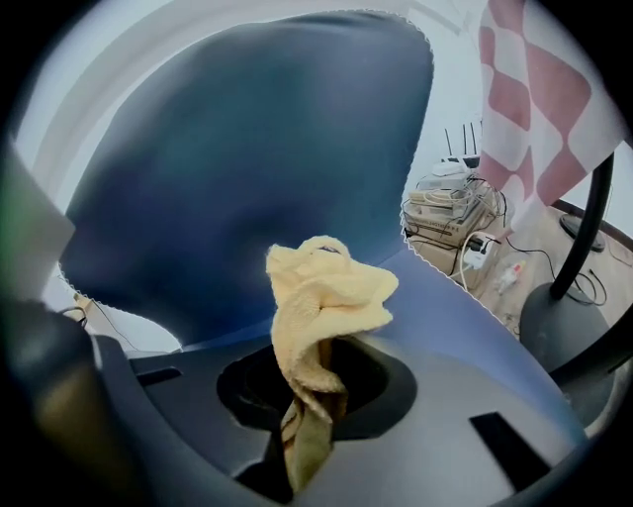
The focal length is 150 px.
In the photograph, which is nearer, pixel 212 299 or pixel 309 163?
pixel 309 163

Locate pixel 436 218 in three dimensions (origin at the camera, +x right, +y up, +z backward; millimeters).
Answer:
(533, 161, -560)

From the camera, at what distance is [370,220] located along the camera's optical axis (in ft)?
0.473

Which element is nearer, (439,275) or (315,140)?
(315,140)

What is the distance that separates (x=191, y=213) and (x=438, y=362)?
20.7cm

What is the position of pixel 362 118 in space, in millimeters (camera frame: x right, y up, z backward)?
(32, 99, -84)

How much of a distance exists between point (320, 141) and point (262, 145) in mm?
39

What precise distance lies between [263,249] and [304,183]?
0.207 ft

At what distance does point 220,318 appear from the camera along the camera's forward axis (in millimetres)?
153

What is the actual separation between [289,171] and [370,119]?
0.242ft

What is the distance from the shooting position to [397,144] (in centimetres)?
10.5

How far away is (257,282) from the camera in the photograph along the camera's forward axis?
141 mm

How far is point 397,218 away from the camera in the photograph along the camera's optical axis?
0.513 ft

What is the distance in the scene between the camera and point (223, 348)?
0.158 meters

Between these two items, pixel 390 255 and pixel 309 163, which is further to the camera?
pixel 390 255

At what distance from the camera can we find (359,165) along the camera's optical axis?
0.108 m

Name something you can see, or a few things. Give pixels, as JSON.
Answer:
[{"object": "cloth", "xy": [326, 298]}, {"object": "red-and-white checkered sheet", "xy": [534, 100]}]

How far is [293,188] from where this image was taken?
104 mm
